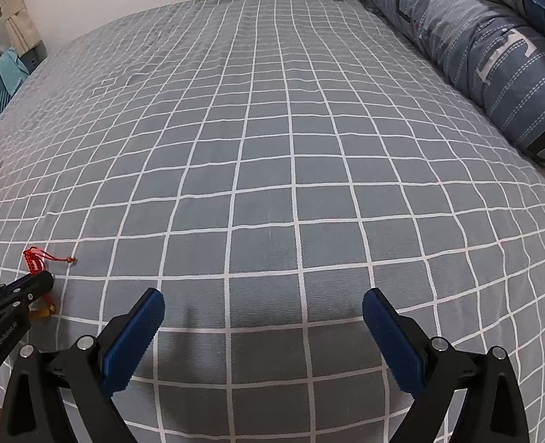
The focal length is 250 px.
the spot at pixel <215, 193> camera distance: 20.1 cm
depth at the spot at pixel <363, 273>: 16.1 cm
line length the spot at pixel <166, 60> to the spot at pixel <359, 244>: 51.2 cm
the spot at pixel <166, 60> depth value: 40.2 cm
